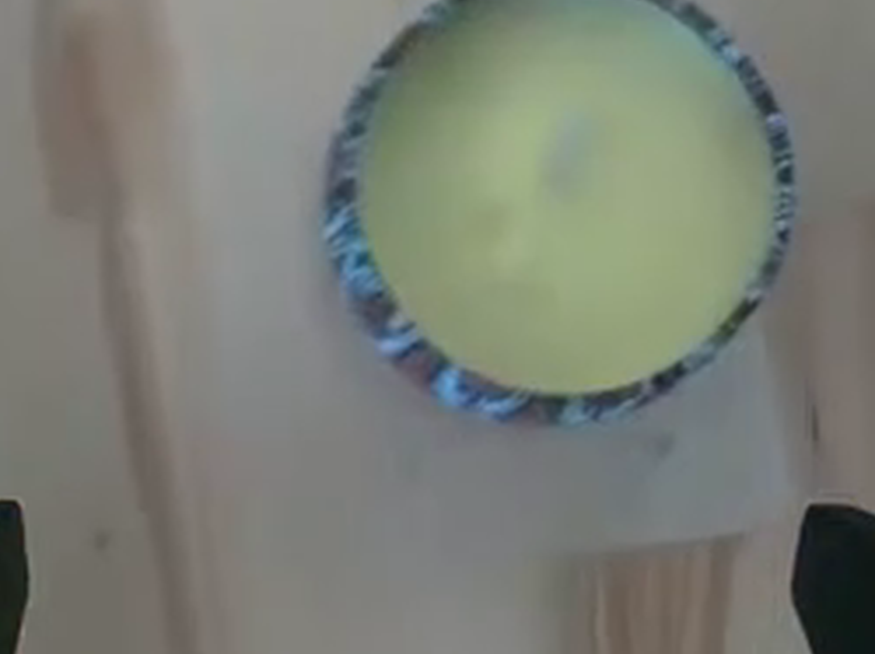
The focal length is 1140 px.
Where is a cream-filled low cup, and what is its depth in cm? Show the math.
Location: (558, 194)
Opposite edges: (407, 372), (710, 18)
Span in the image = sqrt((710 - 407)**2 + (372 - 18)**2) = 466 px
Real span ~ 6.4 cm
Depth = focal length * real span / span in the image = 1140 * 6.4 / 466 = 15.7 cm
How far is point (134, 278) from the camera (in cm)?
18.6
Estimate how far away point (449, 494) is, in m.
0.183
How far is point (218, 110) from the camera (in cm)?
18.7
